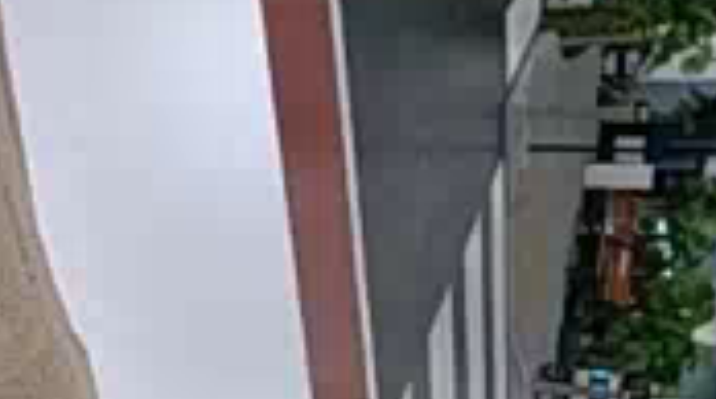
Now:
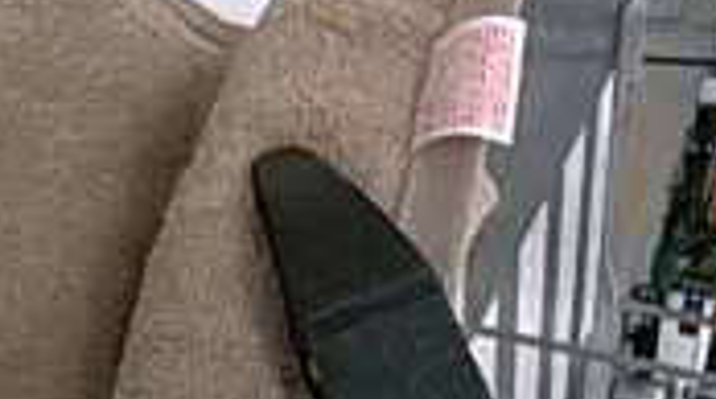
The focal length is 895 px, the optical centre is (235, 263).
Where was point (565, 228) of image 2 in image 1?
[470, 312]
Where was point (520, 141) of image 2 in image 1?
[422, 231]
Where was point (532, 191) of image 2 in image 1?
[435, 278]
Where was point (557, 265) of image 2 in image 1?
[466, 349]
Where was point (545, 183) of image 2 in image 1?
[447, 269]
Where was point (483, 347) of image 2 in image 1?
out of view
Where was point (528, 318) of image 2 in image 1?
out of view
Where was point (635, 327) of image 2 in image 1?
out of view
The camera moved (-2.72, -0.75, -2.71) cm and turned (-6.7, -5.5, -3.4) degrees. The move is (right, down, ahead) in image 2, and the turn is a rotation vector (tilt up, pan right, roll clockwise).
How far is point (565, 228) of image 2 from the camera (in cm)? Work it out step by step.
Same point in image 1: (470, 312)
Lens distortion: small
With the camera's turn undone = (470, 312) rotated by (6.7, 5.5, 3.4) degrees = (564, 224)
Disparity in y = 224 - 228 = -4 px, too small to triangulate
Depth by eye ≈ 560.7 cm
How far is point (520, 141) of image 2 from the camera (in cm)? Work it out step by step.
Same point in image 1: (422, 231)
Lens distortion: small
With the camera's turn undone = (422, 231) rotated by (6.7, 5.5, 3.4) degrees = (521, 137)
Disparity in y = 137 - 141 = -4 px, too small to triangulate
Depth by eye ≈ 436.9 cm
